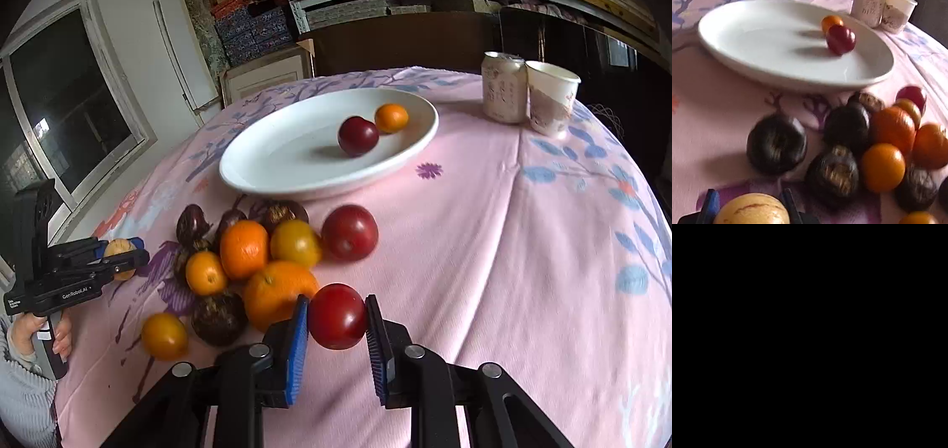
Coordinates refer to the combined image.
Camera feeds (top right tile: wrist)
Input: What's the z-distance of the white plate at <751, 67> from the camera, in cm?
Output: The depth is 19.8 cm.
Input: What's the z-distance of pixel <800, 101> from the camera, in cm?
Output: The depth is 23.6 cm.
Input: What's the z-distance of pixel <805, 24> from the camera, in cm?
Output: The depth is 37.9 cm.
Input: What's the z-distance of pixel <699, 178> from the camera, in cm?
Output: The depth is 14.9 cm.
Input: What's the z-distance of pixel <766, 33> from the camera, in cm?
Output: The depth is 32.5 cm.
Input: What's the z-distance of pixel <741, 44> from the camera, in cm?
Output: The depth is 28.6 cm.
